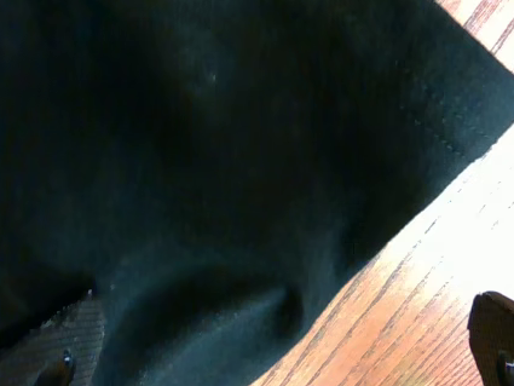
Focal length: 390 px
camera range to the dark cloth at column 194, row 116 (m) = 0.09
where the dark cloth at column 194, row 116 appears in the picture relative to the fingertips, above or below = above
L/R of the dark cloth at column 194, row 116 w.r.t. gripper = left
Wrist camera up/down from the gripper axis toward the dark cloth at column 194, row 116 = up
